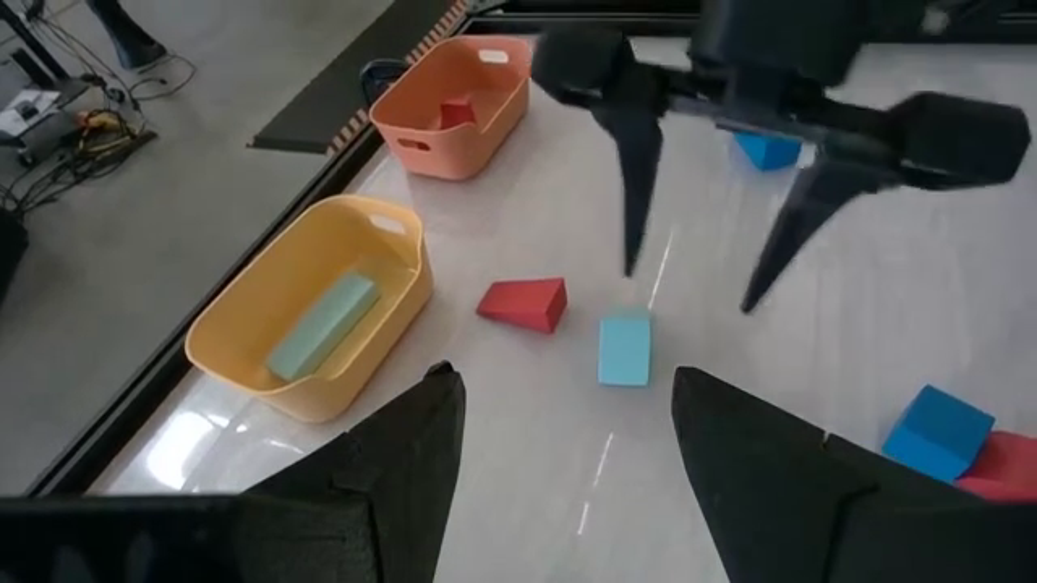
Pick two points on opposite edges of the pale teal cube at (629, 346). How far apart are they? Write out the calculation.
Physical size: about 3.1 cm
Endpoints: (598, 346), (652, 346)
Size in the image = 652 - 598 = 54 px
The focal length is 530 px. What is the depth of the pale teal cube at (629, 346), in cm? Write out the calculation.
Depth = focal length * physical size / size in the image = 530 * 3.1 / 54 = 30.4 cm
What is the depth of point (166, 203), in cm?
207.0
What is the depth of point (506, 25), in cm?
63.2
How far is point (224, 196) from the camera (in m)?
2.031
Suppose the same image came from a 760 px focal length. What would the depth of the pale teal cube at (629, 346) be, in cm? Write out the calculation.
Depth = focal length * physical size / size in the image = 760 * 3.1 / 54 = 43.6 cm
